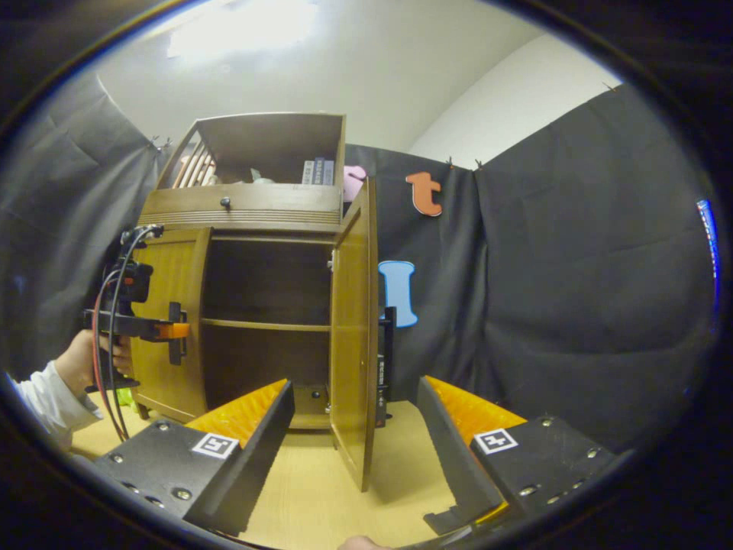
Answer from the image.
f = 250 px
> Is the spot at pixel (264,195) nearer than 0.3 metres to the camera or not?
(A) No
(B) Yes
(A) No
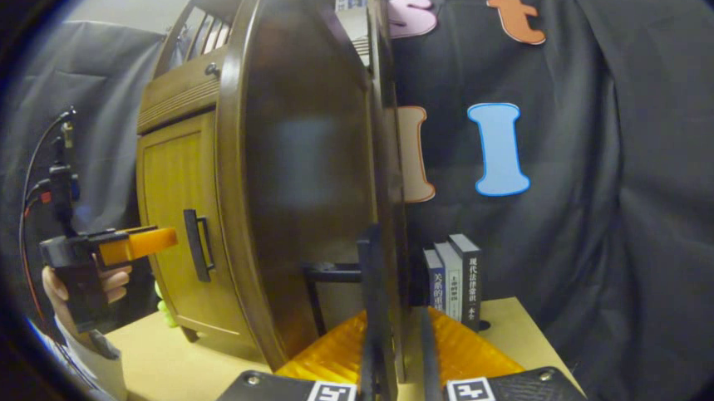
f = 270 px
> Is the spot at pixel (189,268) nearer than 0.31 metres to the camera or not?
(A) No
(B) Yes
(A) No
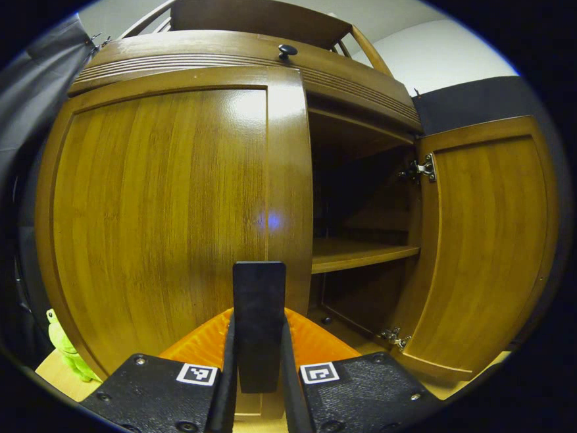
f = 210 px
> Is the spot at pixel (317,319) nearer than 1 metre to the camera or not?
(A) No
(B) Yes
(B) Yes
